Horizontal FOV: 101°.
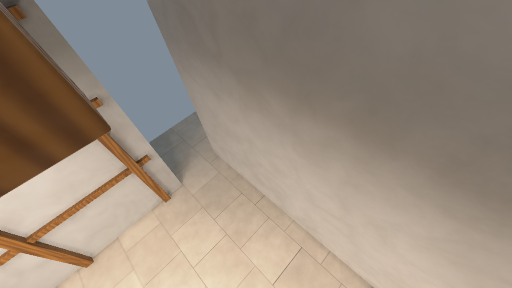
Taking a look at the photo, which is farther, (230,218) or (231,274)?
(230,218)

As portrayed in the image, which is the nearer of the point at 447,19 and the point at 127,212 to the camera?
the point at 447,19

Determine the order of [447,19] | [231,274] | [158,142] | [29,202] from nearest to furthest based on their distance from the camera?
[447,19]
[29,202]
[231,274]
[158,142]

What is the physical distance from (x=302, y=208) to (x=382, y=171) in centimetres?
134.2

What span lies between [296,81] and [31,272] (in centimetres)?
344.5

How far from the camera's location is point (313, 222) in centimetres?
237.9

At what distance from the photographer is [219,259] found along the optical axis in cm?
264.3

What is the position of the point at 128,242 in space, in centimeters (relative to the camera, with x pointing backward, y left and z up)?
(-290.6, 176.0, -136.0)

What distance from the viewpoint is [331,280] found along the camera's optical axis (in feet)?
7.802

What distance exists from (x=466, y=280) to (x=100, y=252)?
3.778m

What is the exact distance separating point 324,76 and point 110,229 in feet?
10.675

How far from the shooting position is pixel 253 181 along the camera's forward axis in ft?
10.153

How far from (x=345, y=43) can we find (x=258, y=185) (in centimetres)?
242.1

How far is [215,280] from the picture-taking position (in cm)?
250.6

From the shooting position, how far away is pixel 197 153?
3765 millimetres

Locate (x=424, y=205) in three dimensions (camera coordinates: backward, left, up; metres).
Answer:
(-1.090, -0.872, -0.318)

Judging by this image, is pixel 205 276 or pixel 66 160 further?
pixel 205 276

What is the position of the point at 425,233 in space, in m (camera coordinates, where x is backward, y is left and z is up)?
(-1.211, -0.975, -0.515)

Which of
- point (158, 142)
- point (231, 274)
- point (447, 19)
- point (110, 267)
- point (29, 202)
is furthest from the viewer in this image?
point (158, 142)

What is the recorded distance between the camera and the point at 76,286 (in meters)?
2.634

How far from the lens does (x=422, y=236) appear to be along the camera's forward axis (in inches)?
48.98

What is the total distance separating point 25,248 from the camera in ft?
6.836

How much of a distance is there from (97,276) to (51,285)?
519 mm
